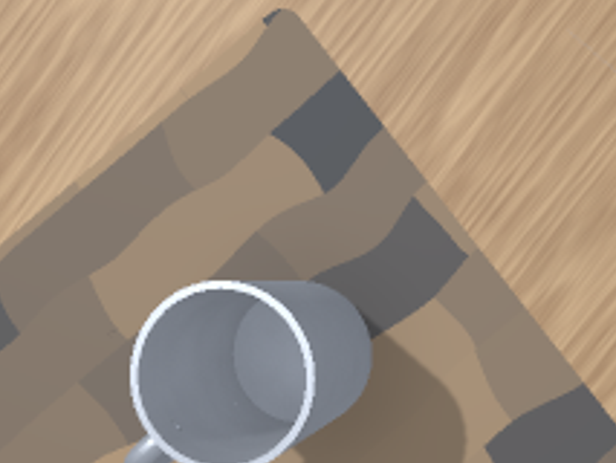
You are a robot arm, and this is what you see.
The mug seen at 244,371 has a depth from the camera of 43.3 cm.
From the lens, the surface at 221,131 is about 44.8 cm away.
The 3D distance between the surface at 319,7 and the mug seen at 244,371 comes to 18.5 cm.
From the viewpoint of this photo, the surface at 319,7 is 43.8 cm away.
Looking through the camera, the surface at 455,273 is about 41.1 cm away.
